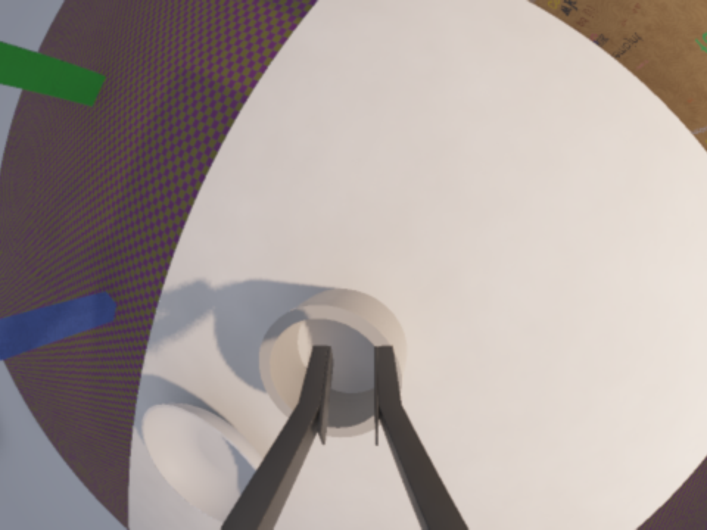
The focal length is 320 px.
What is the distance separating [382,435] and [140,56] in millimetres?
2121

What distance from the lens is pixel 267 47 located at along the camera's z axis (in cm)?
110.2

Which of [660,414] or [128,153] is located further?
[128,153]

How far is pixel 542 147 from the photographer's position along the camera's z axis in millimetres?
181

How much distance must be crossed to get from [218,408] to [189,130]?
136.8 centimetres

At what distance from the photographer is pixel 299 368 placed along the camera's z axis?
0.23 m

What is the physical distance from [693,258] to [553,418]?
186mm

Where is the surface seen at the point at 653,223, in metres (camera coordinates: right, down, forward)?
(0.229, -0.033, 0.164)

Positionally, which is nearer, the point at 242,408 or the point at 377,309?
the point at 377,309

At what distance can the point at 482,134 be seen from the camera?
0.622 ft

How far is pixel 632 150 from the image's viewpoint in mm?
161

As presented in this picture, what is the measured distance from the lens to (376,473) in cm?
24.0

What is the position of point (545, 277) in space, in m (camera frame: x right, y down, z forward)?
(0.133, 0.009, 0.191)

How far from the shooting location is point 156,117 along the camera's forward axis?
126.9cm

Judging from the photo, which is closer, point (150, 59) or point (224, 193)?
point (224, 193)

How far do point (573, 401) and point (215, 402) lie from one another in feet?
1.05

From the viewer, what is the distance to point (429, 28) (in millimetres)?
186
